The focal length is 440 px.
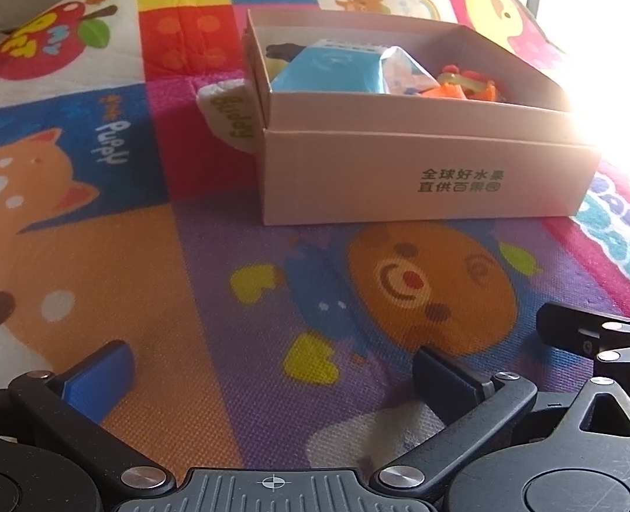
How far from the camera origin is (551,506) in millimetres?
51

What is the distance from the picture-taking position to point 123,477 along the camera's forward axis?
0.059 metres

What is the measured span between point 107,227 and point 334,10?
0.809 ft

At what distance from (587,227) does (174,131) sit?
280 mm

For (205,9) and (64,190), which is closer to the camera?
(64,190)

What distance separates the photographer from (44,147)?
25.5 centimetres

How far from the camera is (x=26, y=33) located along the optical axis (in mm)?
331

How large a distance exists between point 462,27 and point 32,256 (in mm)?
364

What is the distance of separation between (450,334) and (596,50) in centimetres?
259.9

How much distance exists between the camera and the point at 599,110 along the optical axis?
44.1cm

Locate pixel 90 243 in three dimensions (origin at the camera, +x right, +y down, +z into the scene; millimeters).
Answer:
(-108, -6, 191)

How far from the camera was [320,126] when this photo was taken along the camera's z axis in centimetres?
17.8

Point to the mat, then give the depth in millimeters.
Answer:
(165, 267), 184 millimeters

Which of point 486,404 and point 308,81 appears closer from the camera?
point 486,404

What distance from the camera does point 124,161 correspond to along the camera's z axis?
24.8cm

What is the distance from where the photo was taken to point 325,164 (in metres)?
0.189

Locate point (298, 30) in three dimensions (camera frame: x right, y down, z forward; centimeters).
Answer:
(-1.0, -17.9, 31.6)

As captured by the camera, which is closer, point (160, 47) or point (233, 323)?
point (233, 323)
